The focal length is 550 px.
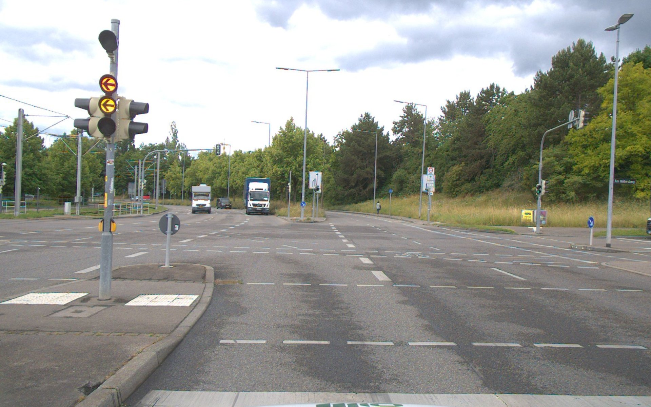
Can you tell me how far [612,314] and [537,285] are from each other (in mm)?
2634

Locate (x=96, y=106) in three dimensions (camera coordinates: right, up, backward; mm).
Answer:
(-3352, 1279, -7825)

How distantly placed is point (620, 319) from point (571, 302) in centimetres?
122

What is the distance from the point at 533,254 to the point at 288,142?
47.7 m

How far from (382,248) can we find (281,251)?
3939mm

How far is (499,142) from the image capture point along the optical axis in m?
67.1

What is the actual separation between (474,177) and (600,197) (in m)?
23.2

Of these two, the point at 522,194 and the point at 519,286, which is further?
the point at 522,194

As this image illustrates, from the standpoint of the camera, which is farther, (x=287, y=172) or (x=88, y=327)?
(x=287, y=172)

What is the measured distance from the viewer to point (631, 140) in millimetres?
45871

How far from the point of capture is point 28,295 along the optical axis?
27.3 feet

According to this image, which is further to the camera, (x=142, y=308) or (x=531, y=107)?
(x=531, y=107)

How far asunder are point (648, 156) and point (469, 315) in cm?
4830

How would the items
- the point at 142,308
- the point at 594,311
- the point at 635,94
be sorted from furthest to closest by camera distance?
the point at 635,94, the point at 594,311, the point at 142,308

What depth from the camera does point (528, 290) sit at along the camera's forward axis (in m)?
9.77

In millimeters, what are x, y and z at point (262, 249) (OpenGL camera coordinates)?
(-2124, -1484, -17151)

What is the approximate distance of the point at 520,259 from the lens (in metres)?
15.5

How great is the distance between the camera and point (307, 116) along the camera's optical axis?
42875 mm

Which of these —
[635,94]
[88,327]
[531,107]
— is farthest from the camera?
[531,107]

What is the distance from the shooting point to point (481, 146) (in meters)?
69.7

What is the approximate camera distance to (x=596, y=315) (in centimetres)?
769

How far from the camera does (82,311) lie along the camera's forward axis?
7309mm

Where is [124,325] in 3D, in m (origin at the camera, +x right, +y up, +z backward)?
(-2.44, -1.42, -6.47)
